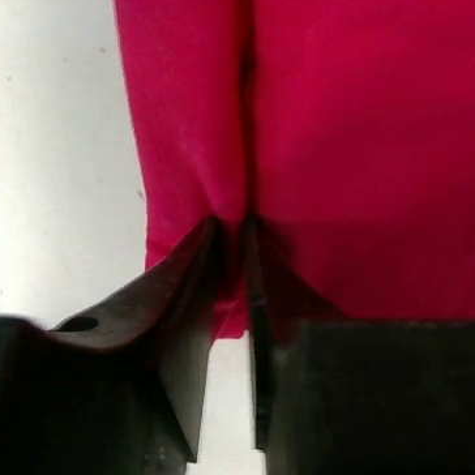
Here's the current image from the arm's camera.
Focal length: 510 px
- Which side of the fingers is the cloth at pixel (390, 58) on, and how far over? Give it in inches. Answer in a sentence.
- The left/right gap between the gripper fingers and the cloth at pixel (390, 58) measures 1.4 in to the right.
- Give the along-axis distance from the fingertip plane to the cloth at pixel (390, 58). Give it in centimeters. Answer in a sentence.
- In the pointing direction, the distance still to close between the jaws and the cloth at pixel (390, 58) is 0.6 cm.
